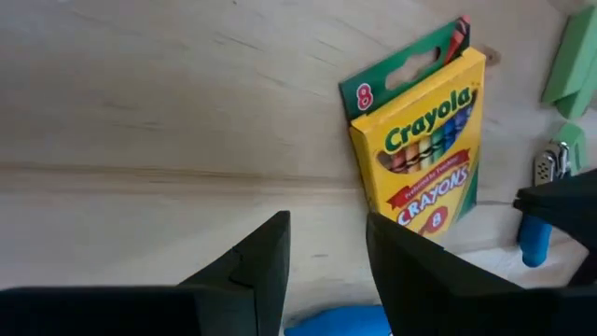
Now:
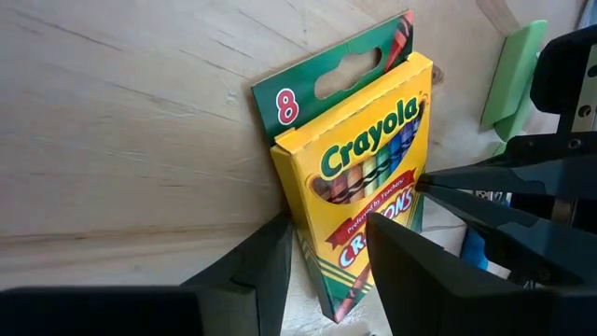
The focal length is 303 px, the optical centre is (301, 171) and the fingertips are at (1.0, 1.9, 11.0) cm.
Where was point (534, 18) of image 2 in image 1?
out of view
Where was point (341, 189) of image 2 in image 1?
[401, 161]
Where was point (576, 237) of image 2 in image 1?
out of view
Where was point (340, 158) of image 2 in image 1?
[400, 137]
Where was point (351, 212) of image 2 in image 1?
[408, 181]
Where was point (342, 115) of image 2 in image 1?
[404, 103]
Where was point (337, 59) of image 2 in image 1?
[403, 59]
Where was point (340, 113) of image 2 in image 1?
[403, 102]
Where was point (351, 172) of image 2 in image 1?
[409, 148]
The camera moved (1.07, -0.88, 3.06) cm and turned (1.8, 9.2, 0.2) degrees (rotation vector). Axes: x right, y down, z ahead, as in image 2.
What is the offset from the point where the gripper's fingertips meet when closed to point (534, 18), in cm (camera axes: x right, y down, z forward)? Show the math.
Match in image 1: out of view, so can't triangulate
Depth ≈ 17.1 cm
Right of the camera ≈ 13.3 cm
Down from the camera ≈ -8.7 cm
From the fingertips = (right, down, depth) - fingertips = (13.3, -8.7, 17.1) - (1.0, 1.9, 11.0) = (12.3, -10.6, 6.1) cm
Would the fingertips close on that exact spot? no
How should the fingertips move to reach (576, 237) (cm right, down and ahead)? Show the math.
Match in image 1: out of view, so can't triangulate
Depth ≈ 13.5 cm
Right of the camera ≈ 12.4 cm
Down from the camera ≈ 3.0 cm
From the fingertips = (right, down, depth) - fingertips = (12.4, 3.0, 13.5) - (1.0, 1.9, 11.0) = (11.4, 1.1, 2.5) cm
Would the fingertips close on that exact spot? no
